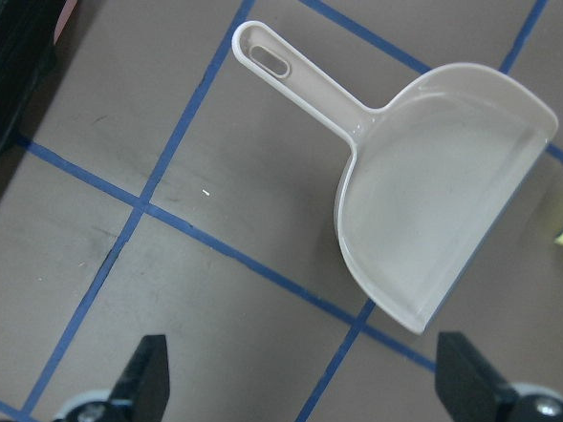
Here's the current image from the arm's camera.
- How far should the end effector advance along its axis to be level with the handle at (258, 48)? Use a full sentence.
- The gripper's remaining advance to be level with the handle at (258, 48) is 0.29 meters.
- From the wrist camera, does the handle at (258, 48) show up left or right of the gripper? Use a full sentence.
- The lateral correction needed for the handle at (258, 48) is to the left.
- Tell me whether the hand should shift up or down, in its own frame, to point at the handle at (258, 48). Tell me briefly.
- Shift up.
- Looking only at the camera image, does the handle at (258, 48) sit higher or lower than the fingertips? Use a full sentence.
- The handle at (258, 48) is higher in the camera image.
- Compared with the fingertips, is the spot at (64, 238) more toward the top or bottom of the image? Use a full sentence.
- The spot at (64, 238) is nearer the top of the image than the fingertips.
